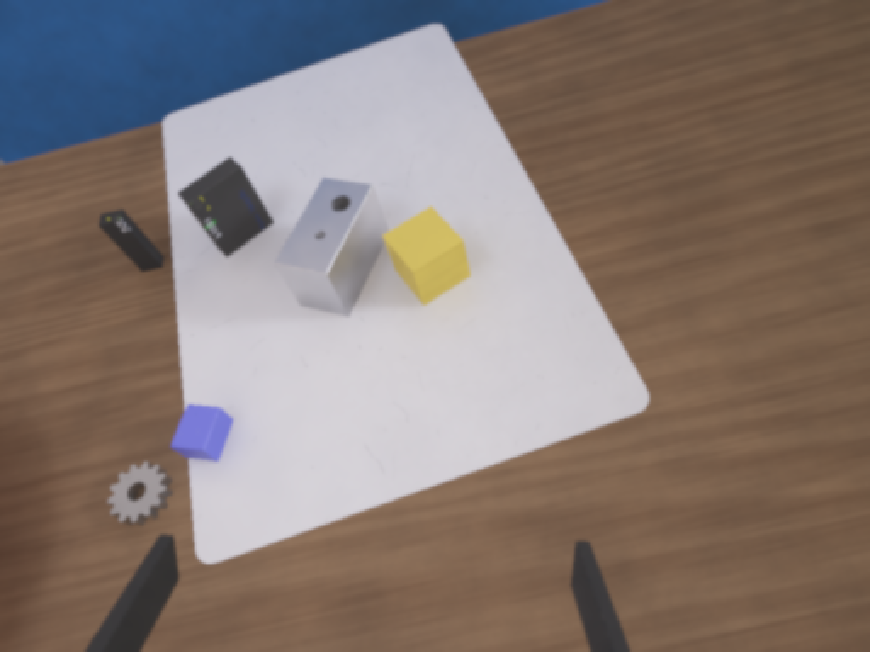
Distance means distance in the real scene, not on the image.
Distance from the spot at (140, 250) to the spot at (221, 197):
8 cm
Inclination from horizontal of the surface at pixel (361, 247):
90 degrees
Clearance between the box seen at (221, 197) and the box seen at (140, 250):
4 cm
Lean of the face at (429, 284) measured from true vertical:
0 degrees
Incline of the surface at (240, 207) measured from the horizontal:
90 degrees
